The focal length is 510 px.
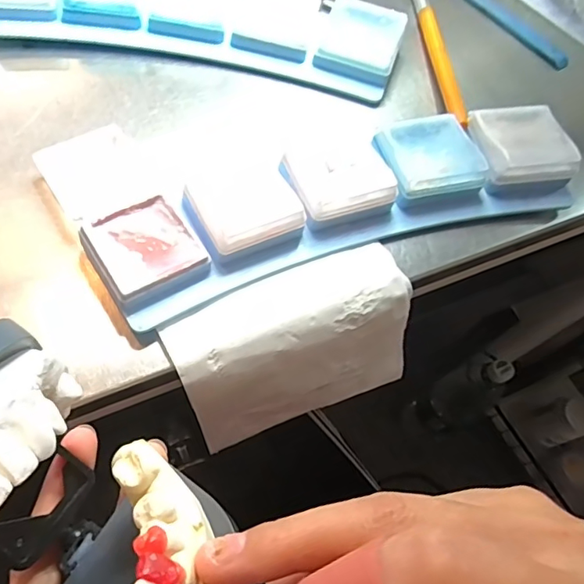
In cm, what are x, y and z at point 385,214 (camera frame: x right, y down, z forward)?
(4.2, -3.5, 24.6)

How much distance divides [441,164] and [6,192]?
201 mm

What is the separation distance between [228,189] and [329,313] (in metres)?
0.069

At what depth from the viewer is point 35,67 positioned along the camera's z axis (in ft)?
0.871

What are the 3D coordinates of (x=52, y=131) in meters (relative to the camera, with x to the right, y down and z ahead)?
(-0.117, -0.078, 0.243)

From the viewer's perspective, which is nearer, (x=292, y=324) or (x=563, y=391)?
(x=292, y=324)

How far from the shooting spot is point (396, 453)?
108.5 centimetres

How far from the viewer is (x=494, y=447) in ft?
3.322

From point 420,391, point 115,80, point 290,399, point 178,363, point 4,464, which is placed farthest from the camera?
point 420,391

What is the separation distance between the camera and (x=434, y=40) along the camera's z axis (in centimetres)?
30.7

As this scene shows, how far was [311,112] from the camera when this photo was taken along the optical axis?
274mm

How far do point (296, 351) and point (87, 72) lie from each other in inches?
7.30

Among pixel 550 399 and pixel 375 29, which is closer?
pixel 375 29

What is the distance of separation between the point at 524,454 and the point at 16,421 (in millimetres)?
1013

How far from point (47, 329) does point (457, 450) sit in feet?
3.271

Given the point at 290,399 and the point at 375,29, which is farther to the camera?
the point at 375,29

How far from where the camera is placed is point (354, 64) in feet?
0.927

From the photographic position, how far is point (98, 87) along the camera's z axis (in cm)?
26.2

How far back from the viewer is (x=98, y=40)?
278 mm

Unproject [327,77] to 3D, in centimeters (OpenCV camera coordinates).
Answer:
(1.7, -11.4, 28.6)

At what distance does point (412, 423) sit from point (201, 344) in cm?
94.7

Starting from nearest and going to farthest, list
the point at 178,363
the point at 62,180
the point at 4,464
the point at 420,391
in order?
1. the point at 4,464
2. the point at 178,363
3. the point at 62,180
4. the point at 420,391

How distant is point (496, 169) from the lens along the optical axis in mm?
255
